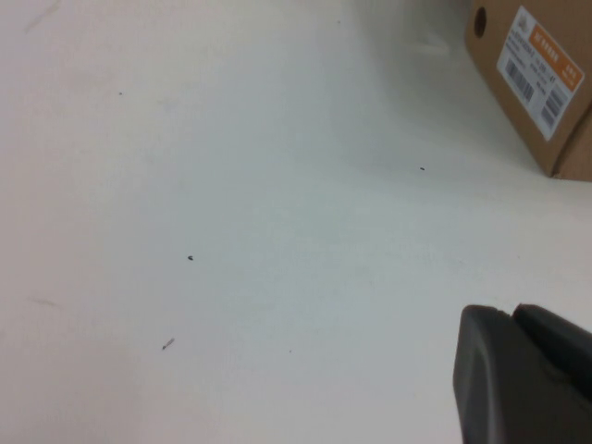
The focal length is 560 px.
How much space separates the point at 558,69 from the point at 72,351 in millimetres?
338

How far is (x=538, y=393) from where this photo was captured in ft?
0.253

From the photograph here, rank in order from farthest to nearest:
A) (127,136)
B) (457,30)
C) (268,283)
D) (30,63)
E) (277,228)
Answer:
(457,30)
(30,63)
(127,136)
(277,228)
(268,283)

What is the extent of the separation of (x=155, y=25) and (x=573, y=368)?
0.443 m

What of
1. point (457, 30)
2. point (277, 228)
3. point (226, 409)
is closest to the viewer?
point (226, 409)

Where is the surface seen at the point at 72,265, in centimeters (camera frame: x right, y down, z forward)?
(-10.3, 1.5, 26.5)

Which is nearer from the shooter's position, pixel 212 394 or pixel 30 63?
pixel 212 394

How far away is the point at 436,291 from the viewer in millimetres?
289

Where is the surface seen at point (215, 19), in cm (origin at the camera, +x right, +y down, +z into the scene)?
(-6.5, -18.4, 48.2)

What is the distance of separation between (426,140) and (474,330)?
0.313 m

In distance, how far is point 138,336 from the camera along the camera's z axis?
0.243 metres

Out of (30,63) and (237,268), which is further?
(30,63)

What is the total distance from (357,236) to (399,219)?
3.2 centimetres

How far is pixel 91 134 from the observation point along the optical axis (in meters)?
0.339

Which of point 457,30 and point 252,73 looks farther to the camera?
point 457,30

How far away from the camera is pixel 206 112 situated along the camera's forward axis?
1.235ft

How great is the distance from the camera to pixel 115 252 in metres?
0.275

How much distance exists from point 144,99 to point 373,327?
0.221m

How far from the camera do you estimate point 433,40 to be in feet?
1.710

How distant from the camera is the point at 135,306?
0.254m

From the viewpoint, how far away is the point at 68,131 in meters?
0.337

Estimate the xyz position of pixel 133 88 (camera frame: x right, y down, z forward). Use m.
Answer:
(-0.108, -0.099, 0.383)
